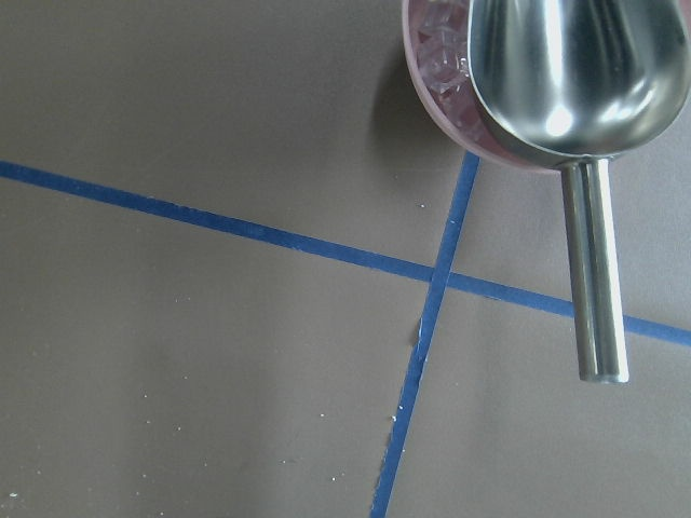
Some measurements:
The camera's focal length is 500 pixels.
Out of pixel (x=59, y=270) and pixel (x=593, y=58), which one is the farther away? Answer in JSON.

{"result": "pixel (x=59, y=270)"}

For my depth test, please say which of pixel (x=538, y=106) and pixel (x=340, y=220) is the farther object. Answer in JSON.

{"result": "pixel (x=340, y=220)"}

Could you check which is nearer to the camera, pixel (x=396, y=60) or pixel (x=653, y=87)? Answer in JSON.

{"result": "pixel (x=653, y=87)"}

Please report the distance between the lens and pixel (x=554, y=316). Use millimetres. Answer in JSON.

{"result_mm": 322}

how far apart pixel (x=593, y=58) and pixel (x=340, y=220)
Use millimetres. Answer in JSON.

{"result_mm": 160}

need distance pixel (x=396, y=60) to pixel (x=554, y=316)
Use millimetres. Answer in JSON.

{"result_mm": 191}

